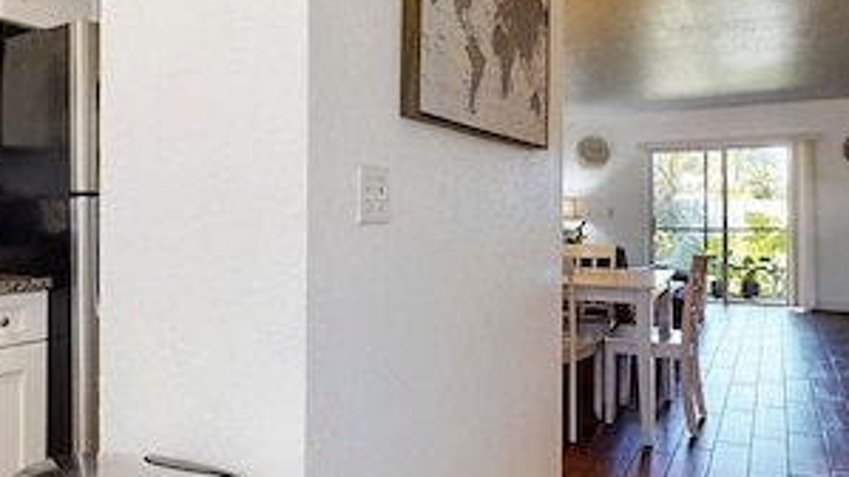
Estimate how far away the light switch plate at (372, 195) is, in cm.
138.3
